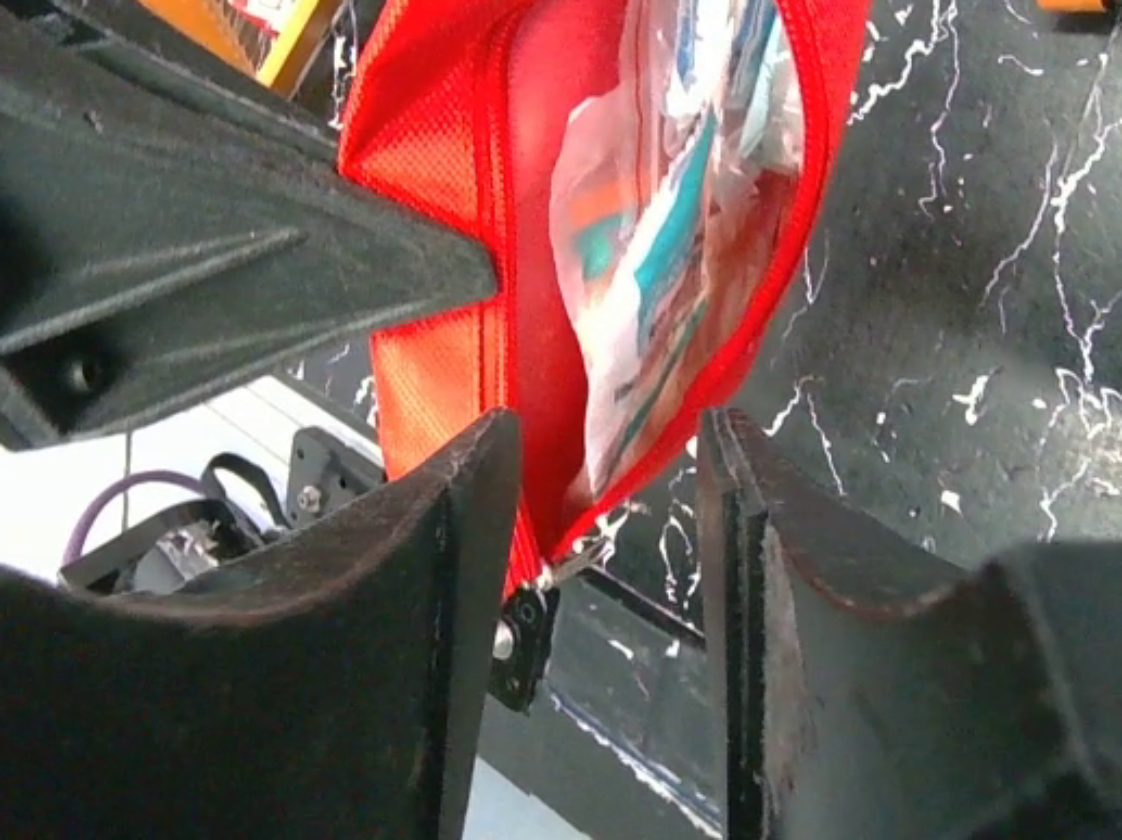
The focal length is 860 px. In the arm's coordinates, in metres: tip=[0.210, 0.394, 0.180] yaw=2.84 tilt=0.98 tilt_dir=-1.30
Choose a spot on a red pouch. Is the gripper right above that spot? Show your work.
Red pouch: pixel (500, 31)
Spot straight below the gripper: (923, 341)
Gap right in the image ≈ -0.012 m
Gap up in the image ≈ 0.065 m
Image right, in the arm's axes = (cos(yaw), sin(yaw)) = (cos(2.84), sin(2.84)) = (-0.955, 0.297)
Image up, in the arm's axes = (-sin(yaw), cos(yaw)) = (-0.297, -0.955)
Move = gap right × image right + gap up × image up = -0.012 × (-0.955, 0.297) + 0.065 × (-0.297, -0.955) = (-0.008, -0.066) m
Target = tip + move = (0.210, 0.394) + (-0.008, -0.066) = (0.202, 0.328) m
Distance to move = √((-0.008)² + (-0.066)²) = 0.066 m
Lined up (within 0.02 m)? 0.066 ≥ 0.02, so no
